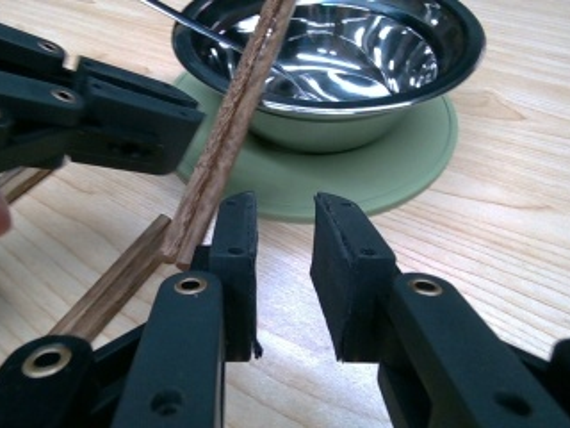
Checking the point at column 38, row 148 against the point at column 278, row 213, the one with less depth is the point at column 38, row 148.
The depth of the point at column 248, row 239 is seventy-five millimetres.
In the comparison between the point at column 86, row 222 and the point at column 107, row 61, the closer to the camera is the point at column 86, row 222.
